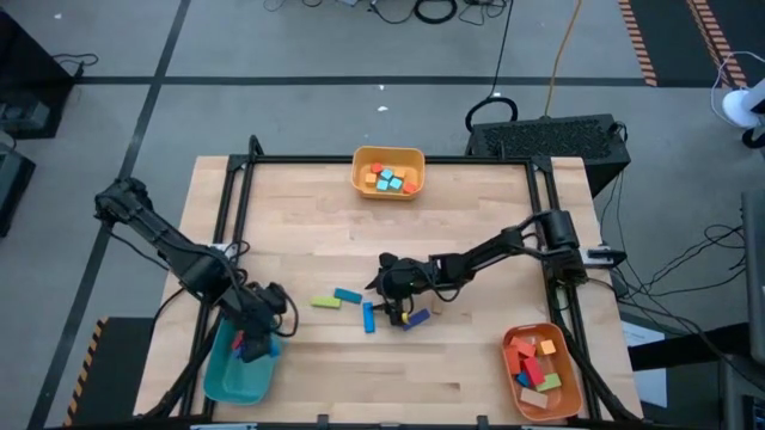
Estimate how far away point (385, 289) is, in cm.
87.2
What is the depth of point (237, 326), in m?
0.741
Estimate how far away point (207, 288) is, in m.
0.640
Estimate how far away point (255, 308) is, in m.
0.636
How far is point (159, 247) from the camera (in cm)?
64.4
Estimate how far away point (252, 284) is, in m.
0.819
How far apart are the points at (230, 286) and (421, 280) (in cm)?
39.4
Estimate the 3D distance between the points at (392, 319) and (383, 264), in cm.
13.9
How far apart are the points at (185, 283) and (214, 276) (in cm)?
4.4
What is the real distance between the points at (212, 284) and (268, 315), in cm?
10.8
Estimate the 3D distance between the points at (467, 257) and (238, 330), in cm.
48.8
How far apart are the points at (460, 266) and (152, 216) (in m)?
0.603
